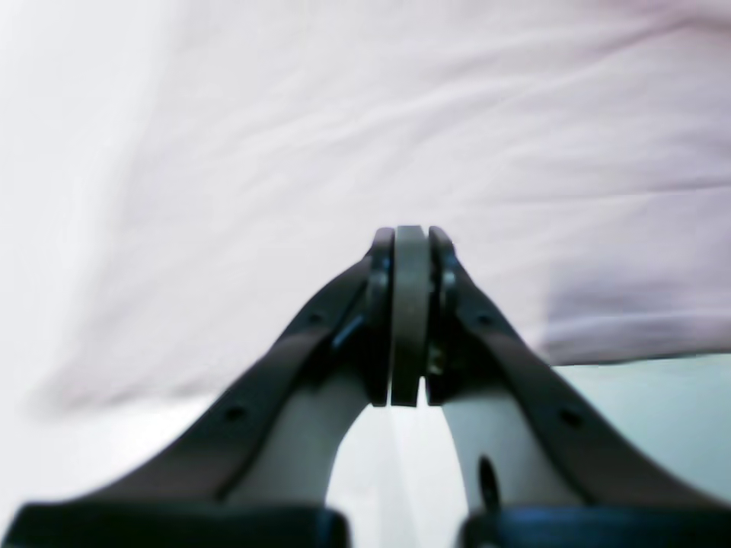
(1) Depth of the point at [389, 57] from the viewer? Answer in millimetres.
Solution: 242 millimetres
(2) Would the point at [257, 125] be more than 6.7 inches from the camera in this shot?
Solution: yes
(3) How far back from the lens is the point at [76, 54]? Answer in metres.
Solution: 0.30 metres
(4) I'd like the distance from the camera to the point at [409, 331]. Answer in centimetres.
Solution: 9 centimetres
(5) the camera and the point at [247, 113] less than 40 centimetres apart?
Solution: yes
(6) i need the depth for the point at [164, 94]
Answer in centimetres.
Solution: 27 centimetres
